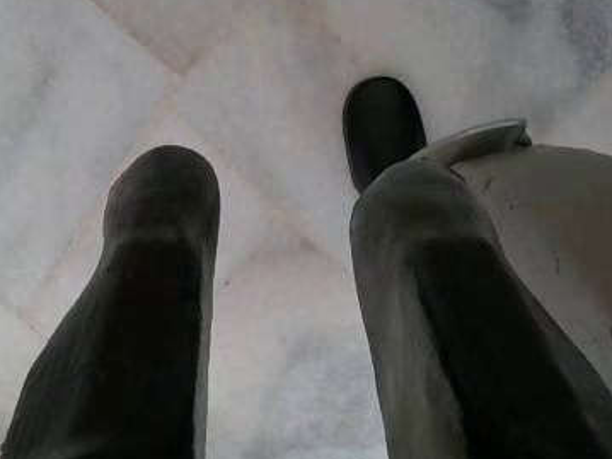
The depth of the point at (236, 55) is 0.612 m.
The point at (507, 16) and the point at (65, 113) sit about 0.404 m from each other.
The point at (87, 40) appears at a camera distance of 0.606 m.
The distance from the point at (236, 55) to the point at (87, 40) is 0.136 m.
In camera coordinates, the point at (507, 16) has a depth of 0.609 m.
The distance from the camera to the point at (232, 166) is 0.634 m.
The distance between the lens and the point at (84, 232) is 0.647 m.
